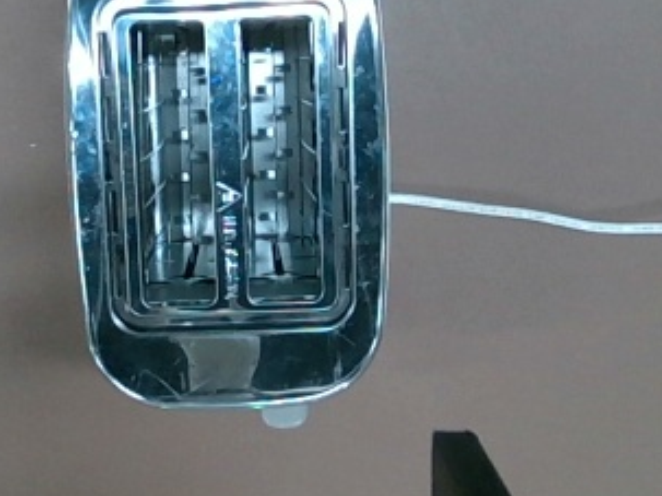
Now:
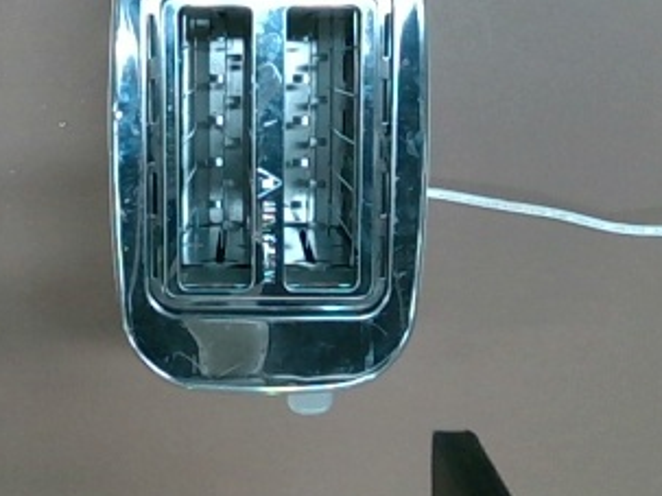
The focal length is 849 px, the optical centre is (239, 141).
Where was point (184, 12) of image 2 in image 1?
[137, 28]
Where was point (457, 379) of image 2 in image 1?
[441, 385]
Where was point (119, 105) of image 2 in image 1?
[74, 125]
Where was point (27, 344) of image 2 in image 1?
[6, 366]
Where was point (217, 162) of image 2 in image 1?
[183, 177]
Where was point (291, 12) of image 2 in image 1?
[245, 24]
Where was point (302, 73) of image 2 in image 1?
[266, 84]
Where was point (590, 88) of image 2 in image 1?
[561, 87]
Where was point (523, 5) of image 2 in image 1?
[489, 7]
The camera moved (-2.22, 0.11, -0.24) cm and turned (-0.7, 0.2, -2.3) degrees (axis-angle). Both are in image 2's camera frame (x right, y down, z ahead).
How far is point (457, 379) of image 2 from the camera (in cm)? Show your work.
Same point in image 1: (441, 385)
Lens distortion: small
With the camera's turn undone = (441, 385) rotated by (0.7, -0.2, 2.3) degrees = (427, 381)
Disparity in x = 427 - 457 = -30 px
Pixels from centre = 427 - 239 = 188 px
Depth = (focal length * move right - pixels from centre * move ahead) / disparity = (849 * (-2.22) - 188 * (-0.24)) / (-30) = (-1884.78 - (-45.12)) / (-30) = -1839.66 / (-30) = 61.3 cm
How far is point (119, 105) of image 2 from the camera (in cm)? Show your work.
Same point in image 1: (74, 125)
Lens distortion: small
With the camera's turn undone = (74, 125) rotated by (0.7, -0.2, 2.3) degrees = (72, 108)
Disparity in x = 72 - 119 = -47 px
Pixels from centre = 72 - 239 = -167 px
Depth = (focal length * move right - pixels from centre * move ahead) / disparity = (849 * (-2.22) - (-167) * (-0.24)) / (-47) = (-1884.78 - 40.08) / (-47) = -1924.86 / (-47) = 41.0 cm
